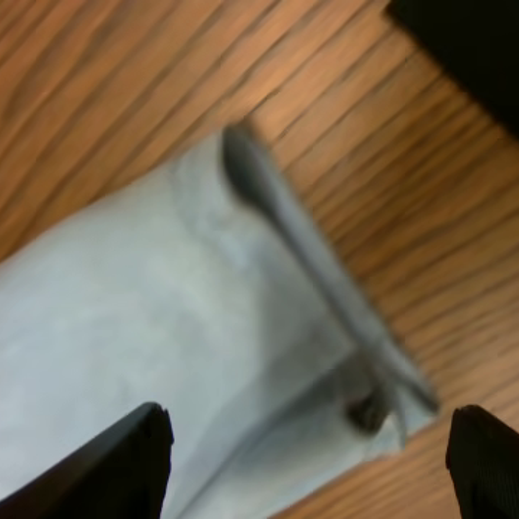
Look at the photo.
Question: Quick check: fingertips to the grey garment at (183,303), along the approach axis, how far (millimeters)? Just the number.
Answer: 76

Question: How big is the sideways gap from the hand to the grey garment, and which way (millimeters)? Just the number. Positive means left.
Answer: 46

